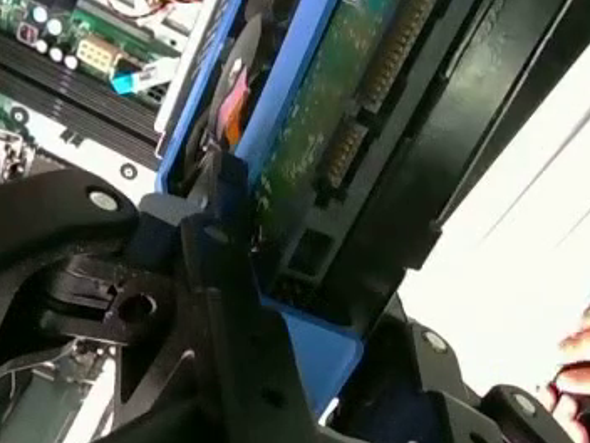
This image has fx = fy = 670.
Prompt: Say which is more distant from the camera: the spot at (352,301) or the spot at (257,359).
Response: the spot at (352,301)

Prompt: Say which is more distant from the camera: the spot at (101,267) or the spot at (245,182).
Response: the spot at (245,182)

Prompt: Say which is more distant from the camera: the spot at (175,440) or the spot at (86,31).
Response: the spot at (86,31)

